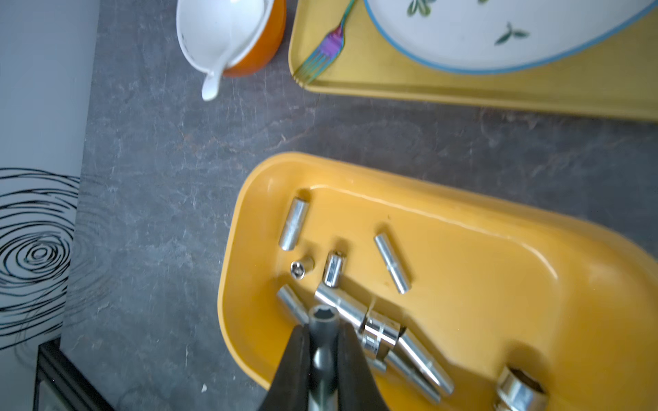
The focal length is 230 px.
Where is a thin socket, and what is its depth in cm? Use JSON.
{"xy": [391, 261], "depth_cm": 18.7}
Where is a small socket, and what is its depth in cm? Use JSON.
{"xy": [302, 266], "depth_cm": 21.0}
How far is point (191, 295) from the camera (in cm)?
29.9
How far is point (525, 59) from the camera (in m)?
0.148
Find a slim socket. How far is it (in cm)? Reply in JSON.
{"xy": [334, 264], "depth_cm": 20.0}
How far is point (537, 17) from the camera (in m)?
0.151
